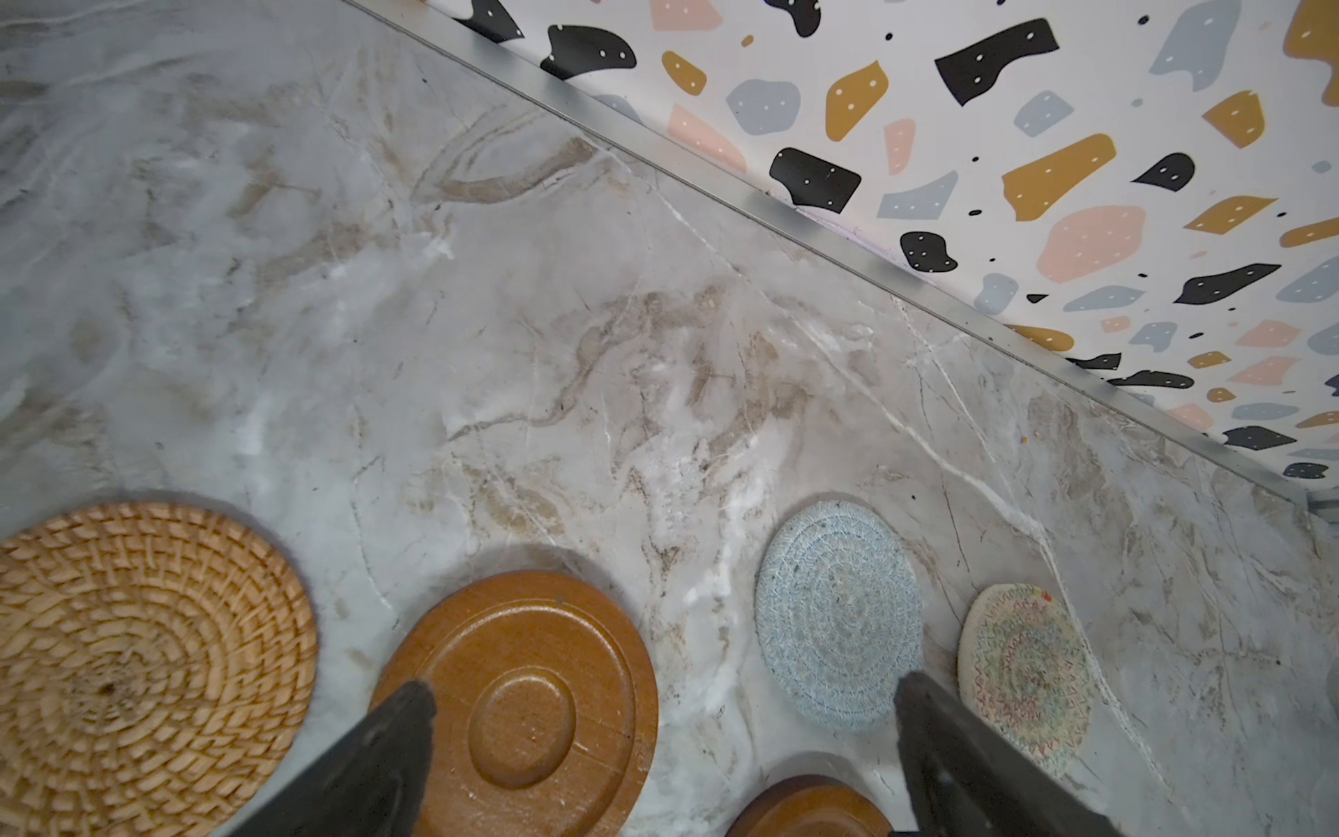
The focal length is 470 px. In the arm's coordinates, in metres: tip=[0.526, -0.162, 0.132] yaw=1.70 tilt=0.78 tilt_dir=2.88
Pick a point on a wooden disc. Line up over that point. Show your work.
Wooden disc: pixel (532, 660)
Going straight down, the gripper lands at: (563, 638)
Gap right in the picture ~ -0.012 m
Gap up in the picture ~ -0.008 m
Picture right, in the arm's axes = (cos(yaw), sin(yaw)) = (cos(1.70), sin(1.70)) = (-0.129, 0.992)
Picture up, in the arm's axes = (-sin(yaw), cos(yaw)) = (-0.992, -0.129)
Move = gap right * picture right + gap up * picture up = -0.012 * (-0.129, 0.992) + (-0.008) * (-0.992, -0.129) = (0.009, -0.011) m
Goal = tip + move = (0.526, -0.162) + (0.009, -0.011) = (0.535, -0.173) m
Length of the move = sqrt(0.009**2 + (-0.011)**2) = 0.014 m
Lined up before moving (within 0.02 m)? 0.014 < 0.02, so yes
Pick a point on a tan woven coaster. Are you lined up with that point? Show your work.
Tan woven coaster: pixel (155, 614)
Going straight down, the gripper lands at: (563, 638)
Gap right in the picture ~ -0.133 m
Gap up in the picture ~ 0.013 m
Picture right, in the arm's axes = (cos(yaw), sin(yaw)) = (cos(1.70), sin(1.70)) = (-0.129, 0.992)
Picture up, in the arm's axes = (-sin(yaw), cos(yaw)) = (-0.992, -0.129)
Move = gap right * picture right + gap up * picture up = -0.133 * (-0.129, 0.992) + 0.013 * (-0.992, -0.129) = (0.004, -0.134) m
Goal = tip + move = (0.526, -0.162) + (0.004, -0.134) = (0.530, -0.296) m
Length of the move = sqrt(0.004**2 + (-0.134)**2) = 0.134 m
Lined up (within 0.02 m)? 0.134 >= 0.02, so no
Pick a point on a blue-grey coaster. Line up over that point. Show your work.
Blue-grey coaster: pixel (834, 594)
Going straight down, the gripper lands at: (563, 638)
Gap right in the picture ~ 0.140 m
Gap up in the picture ~ 0.012 m
Picture right, in the arm's axes = (cos(yaw), sin(yaw)) = (cos(1.70), sin(1.70)) = (-0.129, 0.992)
Picture up, in the arm's axes = (-sin(yaw), cos(yaw)) = (-0.992, -0.129)
Move = gap right * picture right + gap up * picture up = 0.140 * (-0.129, 0.992) + 0.012 * (-0.992, -0.129) = (-0.030, 0.137) m
Goal = tip + move = (0.526, -0.162) + (-0.030, 0.137) = (0.496, -0.025) m
Length of the move = sqrt((-0.030)**2 + 0.137**2) = 0.140 m
Lined up before moving (within 0.02 m)? 0.140 >= 0.02, so no
